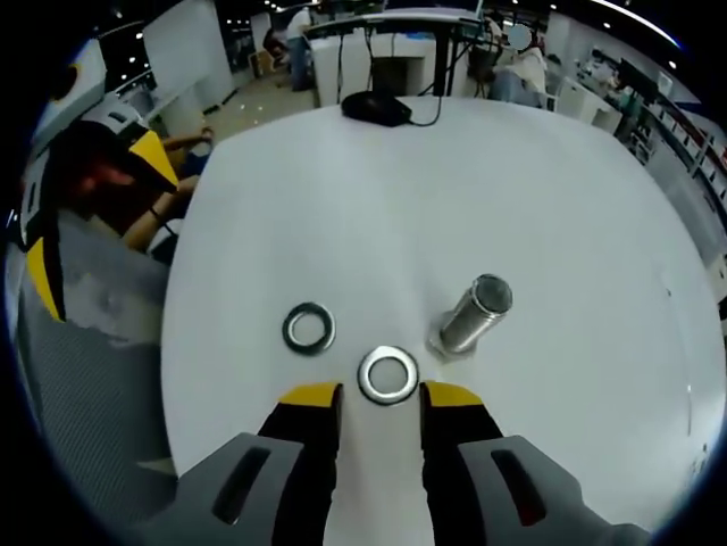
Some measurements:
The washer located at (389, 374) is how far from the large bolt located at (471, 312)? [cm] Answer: 6.9 cm
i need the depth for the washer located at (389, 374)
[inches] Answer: 5.2 in
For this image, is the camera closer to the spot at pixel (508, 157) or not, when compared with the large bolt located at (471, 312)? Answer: No
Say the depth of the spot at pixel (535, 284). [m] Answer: 0.155 m
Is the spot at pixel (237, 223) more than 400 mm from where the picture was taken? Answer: No
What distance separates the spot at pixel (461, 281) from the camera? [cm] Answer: 16.0 cm
